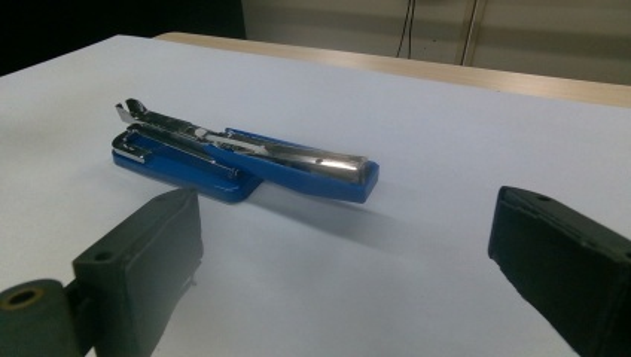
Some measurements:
the spot at pixel <576, 113> depth estimate	26.3 cm
the stapler at <246, 159> distance from lens	20.0 cm
farthest of the spot at pixel <488, 139> and the spot at pixel <573, 27>	The spot at pixel <573, 27>
camera depth of the spot at pixel <140, 145>	24.7 cm
the spot at pixel <414, 34> distance from viewpoint	132.2 cm
